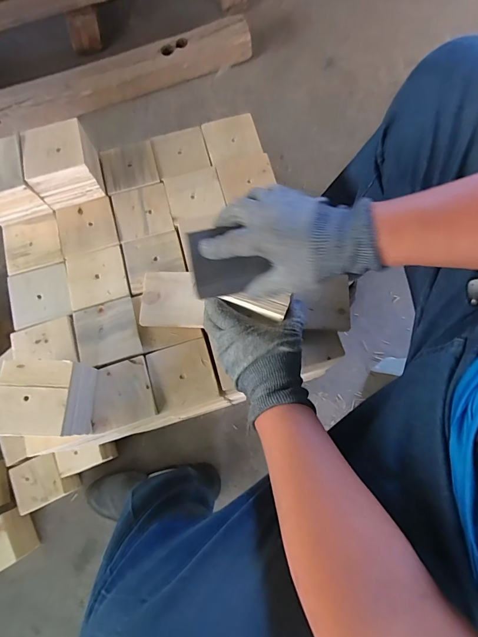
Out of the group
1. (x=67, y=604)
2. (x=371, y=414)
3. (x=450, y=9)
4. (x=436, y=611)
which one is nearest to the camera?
(x=436, y=611)

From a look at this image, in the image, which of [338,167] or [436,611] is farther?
[338,167]

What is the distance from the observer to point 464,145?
396mm

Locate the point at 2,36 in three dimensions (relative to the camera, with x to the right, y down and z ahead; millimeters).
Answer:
(-670, -797, 983)

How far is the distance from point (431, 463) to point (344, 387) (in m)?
0.495

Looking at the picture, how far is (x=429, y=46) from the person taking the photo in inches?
41.19

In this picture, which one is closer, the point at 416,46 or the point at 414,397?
the point at 414,397

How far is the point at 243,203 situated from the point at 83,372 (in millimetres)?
298

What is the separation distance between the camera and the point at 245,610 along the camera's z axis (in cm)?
27.4

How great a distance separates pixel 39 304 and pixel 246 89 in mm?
901

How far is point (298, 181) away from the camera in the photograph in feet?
3.156

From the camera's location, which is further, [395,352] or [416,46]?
[416,46]

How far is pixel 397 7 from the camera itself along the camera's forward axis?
3.525 feet

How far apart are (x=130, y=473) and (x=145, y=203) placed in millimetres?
541

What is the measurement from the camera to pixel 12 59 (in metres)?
1.036

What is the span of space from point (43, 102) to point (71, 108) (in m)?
0.070

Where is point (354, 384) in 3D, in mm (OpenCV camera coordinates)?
(262, 149, 790)

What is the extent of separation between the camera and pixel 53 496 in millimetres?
702

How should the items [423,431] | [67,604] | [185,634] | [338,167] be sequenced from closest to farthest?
[185,634]
[423,431]
[67,604]
[338,167]

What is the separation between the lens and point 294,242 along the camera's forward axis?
0.332 metres

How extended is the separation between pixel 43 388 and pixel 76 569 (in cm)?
56.2

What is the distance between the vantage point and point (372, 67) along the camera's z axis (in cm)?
101.9

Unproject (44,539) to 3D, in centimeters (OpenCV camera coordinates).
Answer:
(-42.3, 48.1, 75.6)
